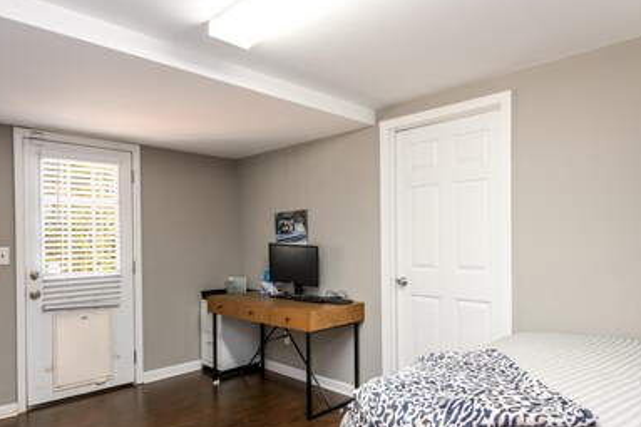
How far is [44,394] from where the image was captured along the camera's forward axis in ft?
10.9

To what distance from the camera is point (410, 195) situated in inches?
133

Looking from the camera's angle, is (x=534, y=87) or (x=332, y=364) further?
(x=332, y=364)

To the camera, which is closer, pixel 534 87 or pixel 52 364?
pixel 534 87

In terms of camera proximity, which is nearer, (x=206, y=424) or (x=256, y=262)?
(x=206, y=424)

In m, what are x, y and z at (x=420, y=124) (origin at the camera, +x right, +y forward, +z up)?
(0.73, 3.32, 0.64)

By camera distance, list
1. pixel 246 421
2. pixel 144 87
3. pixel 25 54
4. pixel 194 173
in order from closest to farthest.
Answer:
pixel 25 54 < pixel 144 87 < pixel 246 421 < pixel 194 173

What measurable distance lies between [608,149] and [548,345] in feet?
3.69

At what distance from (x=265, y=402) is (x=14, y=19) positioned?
2912mm

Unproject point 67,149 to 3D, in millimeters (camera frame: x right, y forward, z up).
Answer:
(-2080, 3580, 510)

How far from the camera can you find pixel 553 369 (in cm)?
183

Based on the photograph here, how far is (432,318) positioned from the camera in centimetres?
321

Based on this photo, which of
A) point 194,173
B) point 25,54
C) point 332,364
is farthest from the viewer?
point 194,173

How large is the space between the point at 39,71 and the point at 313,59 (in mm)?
1453

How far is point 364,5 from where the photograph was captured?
199 centimetres

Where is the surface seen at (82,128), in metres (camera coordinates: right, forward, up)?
(-1.87, 3.43, 0.66)

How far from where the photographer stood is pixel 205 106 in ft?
9.66

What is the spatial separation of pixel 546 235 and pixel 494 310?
583 millimetres

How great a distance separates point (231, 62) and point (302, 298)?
6.49 feet

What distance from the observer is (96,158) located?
3735mm

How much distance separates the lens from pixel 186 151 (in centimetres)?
436

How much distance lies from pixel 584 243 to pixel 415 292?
1173 mm

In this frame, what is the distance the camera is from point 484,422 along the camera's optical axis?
1291mm
